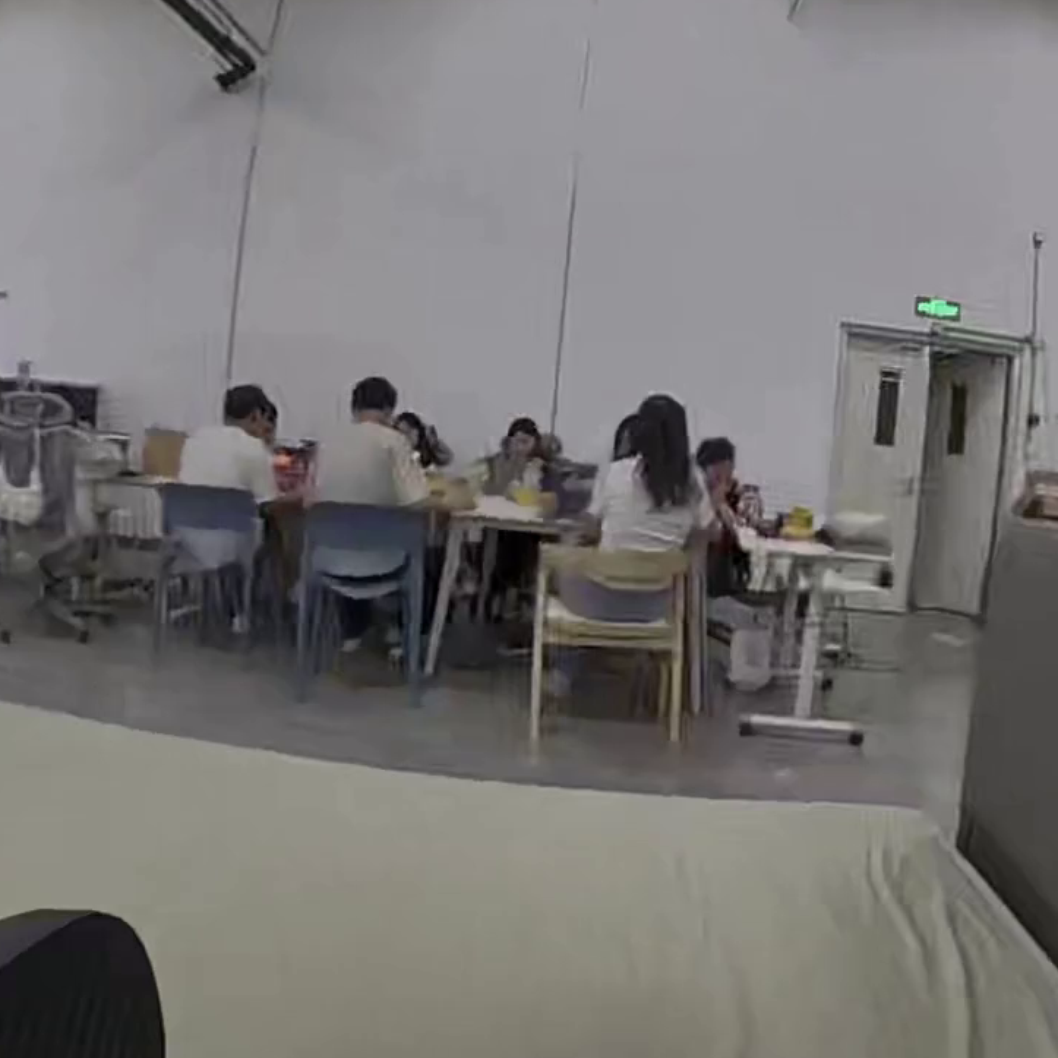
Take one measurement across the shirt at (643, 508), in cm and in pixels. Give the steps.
True span: about 38.9 cm
Edges: (593, 496), (699, 523)
Apparent span = sqrt((699 - 593)^2 + (523 - 496)^2) = 109 px
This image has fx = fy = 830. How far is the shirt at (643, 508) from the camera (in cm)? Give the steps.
Distance from the camera = focal length * true span / apparent span = 830 * 38.9 / 109 = 296.2 cm
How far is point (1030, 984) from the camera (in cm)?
80.7
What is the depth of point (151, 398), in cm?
596.2
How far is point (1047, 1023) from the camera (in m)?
0.727
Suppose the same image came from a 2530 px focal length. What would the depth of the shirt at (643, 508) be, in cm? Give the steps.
Distance from the camera = focal length * true span / apparent span = 2530 * 38.9 / 109 = 902.9 cm
